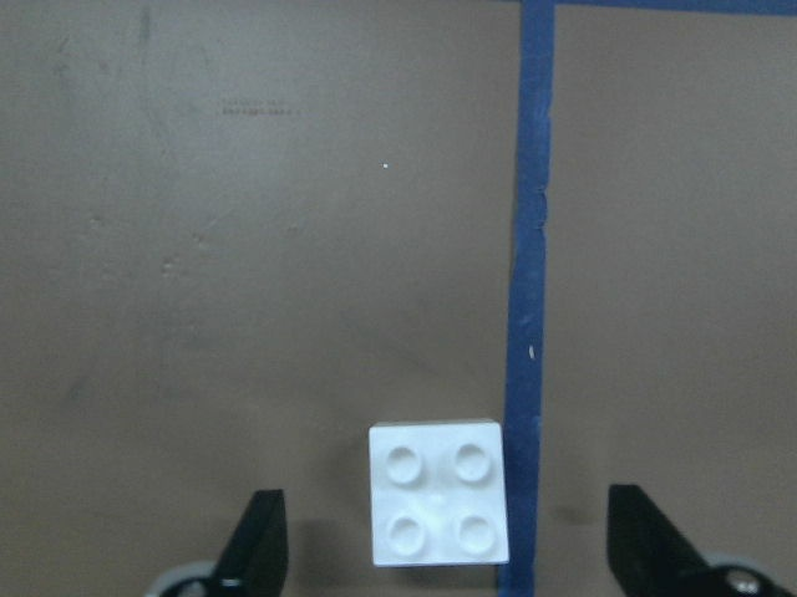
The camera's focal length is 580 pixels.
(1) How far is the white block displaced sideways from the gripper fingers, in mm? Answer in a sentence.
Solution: The off-center distance of the white block from the gripper centerline is 3 millimeters to the left.
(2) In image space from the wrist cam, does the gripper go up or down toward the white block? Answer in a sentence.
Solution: To line up on the white block, the camera view shows the gripper should go up.
